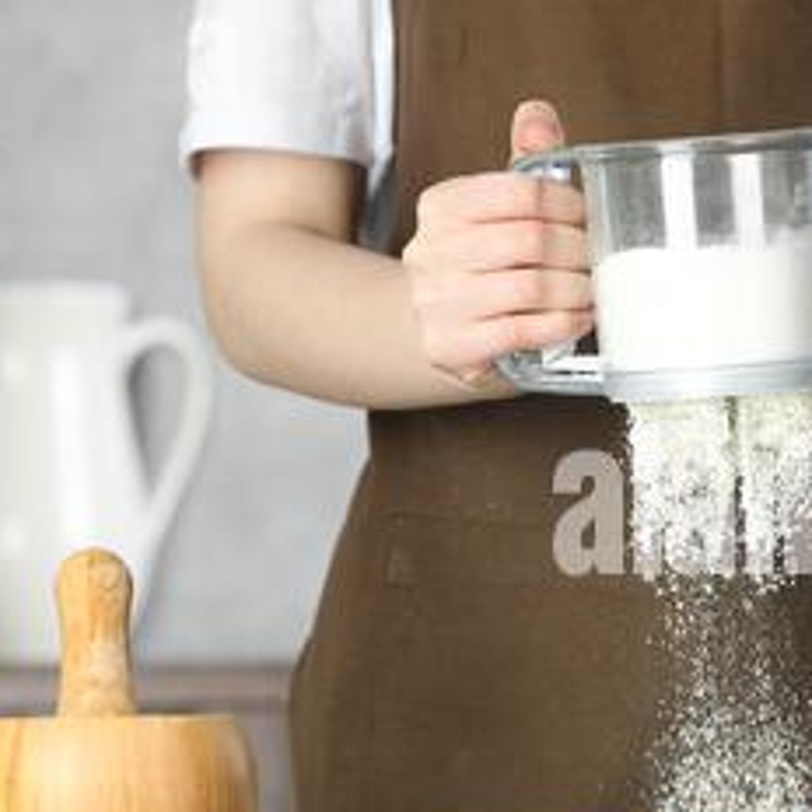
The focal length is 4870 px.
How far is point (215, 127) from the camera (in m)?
2.41
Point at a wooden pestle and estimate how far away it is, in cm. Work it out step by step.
Pixel: (96, 635)
Opposite edges: (92, 551), (96, 715)
Span in the image = √((96 − 92)² + (715 − 551)²) = 164 px
Physical span ≈ 6.4 cm
Depth = focal length × physical span ÷ span in the image = 4870 × 6.4 ÷ 164 = 190.0 cm
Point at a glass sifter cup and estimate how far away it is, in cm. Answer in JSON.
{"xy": [705, 267], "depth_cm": 194.5}
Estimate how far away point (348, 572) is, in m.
2.44
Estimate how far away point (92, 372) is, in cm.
335.9
